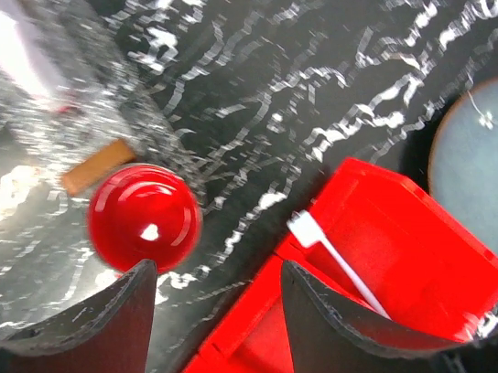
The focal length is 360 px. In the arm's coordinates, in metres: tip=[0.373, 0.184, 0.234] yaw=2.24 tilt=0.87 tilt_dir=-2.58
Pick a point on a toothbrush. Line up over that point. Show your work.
Toothbrush: pixel (307, 230)
Going straight down, the gripper lands at: (195, 241)
Error right in the picture ~ 0.098 m
Error up in the picture ~ 0.011 m
Picture right, in the arm's axes = (cos(yaw), sin(yaw)) = (cos(2.24), sin(2.24)) = (-0.620, 0.784)
Picture up, in the arm's axes = (-sin(yaw), cos(yaw)) = (-0.784, -0.620)
Move = error right * picture right + error up * picture up = 0.098 * (-0.620, 0.784) + 0.011 * (-0.784, -0.620) = (-0.069, 0.070) m
Target = tip + move = (0.373, 0.184) + (-0.069, 0.070) = (0.304, 0.254) m
Length of the move = sqrt((-0.069)**2 + 0.070**2) = 0.098 m
Already lined up (within 0.02 m)? 0.098 >= 0.02, so no
